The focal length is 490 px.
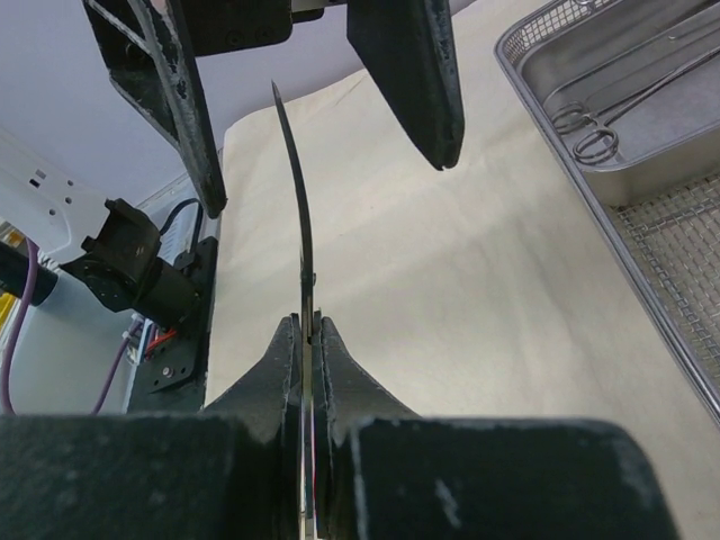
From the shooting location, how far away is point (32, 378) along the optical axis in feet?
2.169

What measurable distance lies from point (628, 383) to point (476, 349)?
8.8cm

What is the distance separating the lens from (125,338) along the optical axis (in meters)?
0.570

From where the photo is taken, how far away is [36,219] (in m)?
0.388

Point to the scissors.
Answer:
(298, 203)

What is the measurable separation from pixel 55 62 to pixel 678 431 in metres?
0.764

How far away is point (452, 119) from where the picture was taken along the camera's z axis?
11.2 cm

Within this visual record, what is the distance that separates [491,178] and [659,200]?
12.2 cm

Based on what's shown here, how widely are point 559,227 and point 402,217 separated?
5.32 inches

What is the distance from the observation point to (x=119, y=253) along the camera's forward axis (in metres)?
0.438

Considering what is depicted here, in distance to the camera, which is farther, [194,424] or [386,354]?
[386,354]

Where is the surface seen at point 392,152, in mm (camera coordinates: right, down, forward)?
(31, -119, 498)

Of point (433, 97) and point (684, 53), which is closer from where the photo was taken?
point (433, 97)

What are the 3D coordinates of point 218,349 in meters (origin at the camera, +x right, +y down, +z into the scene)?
(-0.141, 0.079, 0.472)

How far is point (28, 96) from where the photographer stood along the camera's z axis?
0.645 metres

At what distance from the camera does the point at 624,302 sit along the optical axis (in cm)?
29.6

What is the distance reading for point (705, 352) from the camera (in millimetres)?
262

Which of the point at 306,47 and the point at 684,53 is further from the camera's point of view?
the point at 306,47
